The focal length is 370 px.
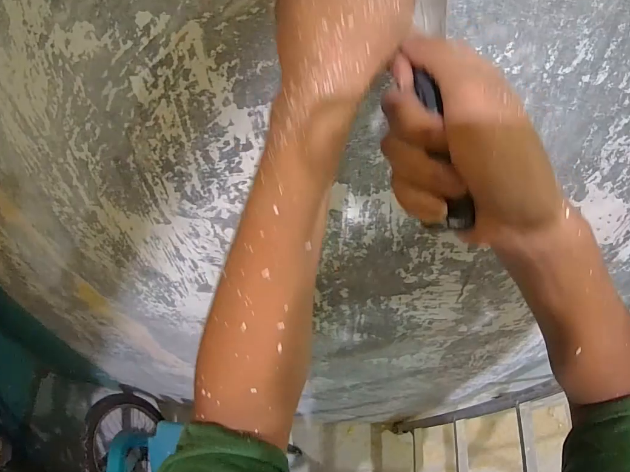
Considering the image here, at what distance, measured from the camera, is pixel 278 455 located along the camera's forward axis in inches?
9.22

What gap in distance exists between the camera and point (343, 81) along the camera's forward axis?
159mm

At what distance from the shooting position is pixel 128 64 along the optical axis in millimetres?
270

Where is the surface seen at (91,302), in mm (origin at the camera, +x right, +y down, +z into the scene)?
(-483, 149, 694)

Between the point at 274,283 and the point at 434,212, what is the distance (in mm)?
92

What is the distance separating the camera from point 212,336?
22.7 cm

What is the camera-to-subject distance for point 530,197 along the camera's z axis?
14.8 centimetres

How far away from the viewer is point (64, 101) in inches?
11.86

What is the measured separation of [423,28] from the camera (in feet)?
0.581

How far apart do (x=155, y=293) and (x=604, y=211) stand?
2.262 feet

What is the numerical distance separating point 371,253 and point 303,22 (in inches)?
13.06

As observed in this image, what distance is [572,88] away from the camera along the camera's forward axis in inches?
9.66

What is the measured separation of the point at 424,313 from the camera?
578 mm

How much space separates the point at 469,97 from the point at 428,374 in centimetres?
83.3

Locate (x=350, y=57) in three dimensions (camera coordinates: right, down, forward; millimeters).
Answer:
(15, -81, 156)

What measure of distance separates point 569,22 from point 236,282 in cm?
30.3

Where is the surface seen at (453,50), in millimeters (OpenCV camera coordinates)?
(66, -89, 154)
